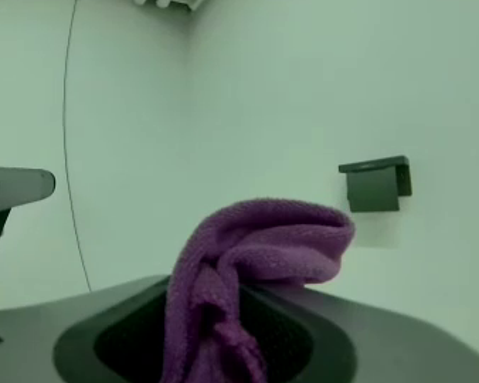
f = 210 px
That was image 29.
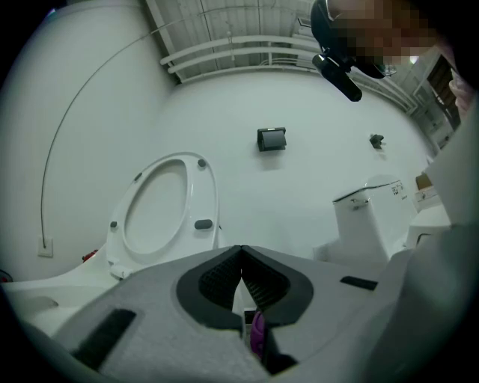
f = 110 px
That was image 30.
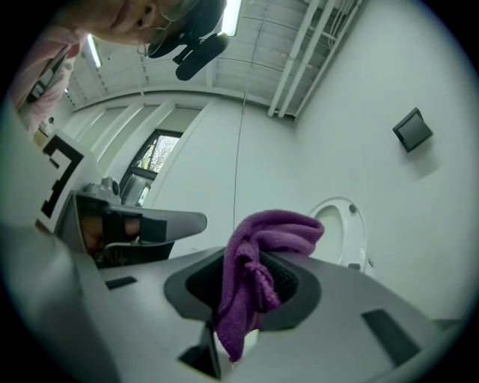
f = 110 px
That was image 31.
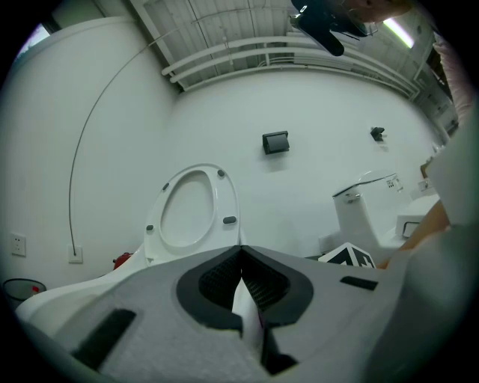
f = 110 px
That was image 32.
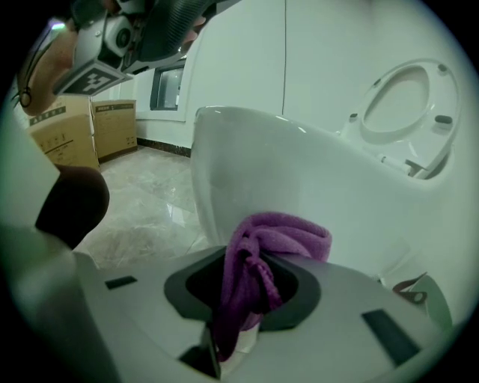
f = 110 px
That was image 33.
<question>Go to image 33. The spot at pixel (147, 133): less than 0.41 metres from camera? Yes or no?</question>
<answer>No</answer>
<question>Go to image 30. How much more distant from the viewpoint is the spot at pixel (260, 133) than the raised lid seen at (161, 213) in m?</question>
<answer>0.369 metres, approximately.</answer>
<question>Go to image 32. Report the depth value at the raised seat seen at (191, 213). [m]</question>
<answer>Close to 0.395 metres.</answer>
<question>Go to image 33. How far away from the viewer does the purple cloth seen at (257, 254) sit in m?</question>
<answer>That's 0.085 metres.</answer>
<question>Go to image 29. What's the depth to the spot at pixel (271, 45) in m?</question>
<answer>Looks like 0.896 metres.</answer>
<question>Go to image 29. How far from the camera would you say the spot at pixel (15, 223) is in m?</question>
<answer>Depth: 0.707 metres.</answer>
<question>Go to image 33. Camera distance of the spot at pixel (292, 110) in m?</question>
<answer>Close to 0.675 metres.</answer>
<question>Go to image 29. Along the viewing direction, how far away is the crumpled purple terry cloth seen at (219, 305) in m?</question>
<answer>It's about 0.084 metres away.</answer>
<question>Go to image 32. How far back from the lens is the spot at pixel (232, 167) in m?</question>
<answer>It's about 0.807 metres away.</answer>
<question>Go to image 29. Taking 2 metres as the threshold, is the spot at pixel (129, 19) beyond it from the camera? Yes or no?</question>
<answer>No</answer>
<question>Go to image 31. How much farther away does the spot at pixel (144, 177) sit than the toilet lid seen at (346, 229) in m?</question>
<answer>The spot at pixel (144, 177) is 0.965 metres farther back.</answer>
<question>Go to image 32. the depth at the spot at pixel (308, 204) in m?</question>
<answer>It's roughly 0.631 metres from the lens.</answer>
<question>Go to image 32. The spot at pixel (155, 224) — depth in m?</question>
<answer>Roughly 0.358 metres from the viewpoint.</answer>
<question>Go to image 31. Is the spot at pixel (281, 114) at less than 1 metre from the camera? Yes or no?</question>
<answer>No</answer>
